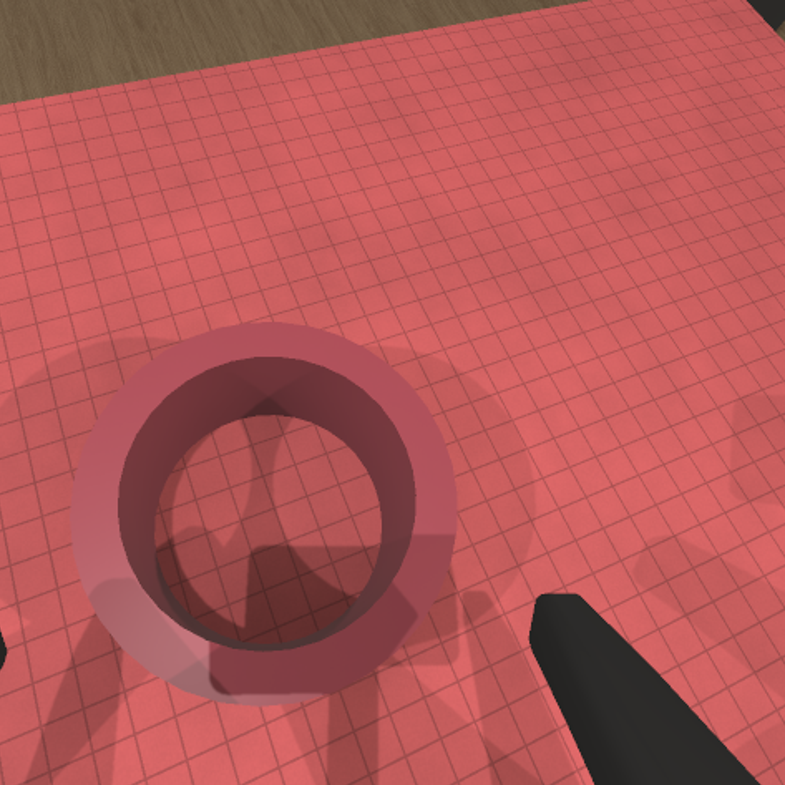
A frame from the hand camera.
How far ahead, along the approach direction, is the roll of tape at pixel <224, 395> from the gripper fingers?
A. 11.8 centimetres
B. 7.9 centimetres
B
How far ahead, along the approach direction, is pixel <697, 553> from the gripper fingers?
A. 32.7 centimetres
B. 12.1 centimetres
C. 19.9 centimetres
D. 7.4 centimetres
D
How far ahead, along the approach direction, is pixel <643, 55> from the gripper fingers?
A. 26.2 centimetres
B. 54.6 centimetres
A
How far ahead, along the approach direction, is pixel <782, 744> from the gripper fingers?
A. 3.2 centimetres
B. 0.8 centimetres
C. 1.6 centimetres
A
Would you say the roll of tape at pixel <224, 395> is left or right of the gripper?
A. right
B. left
B
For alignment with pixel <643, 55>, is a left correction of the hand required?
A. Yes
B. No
B
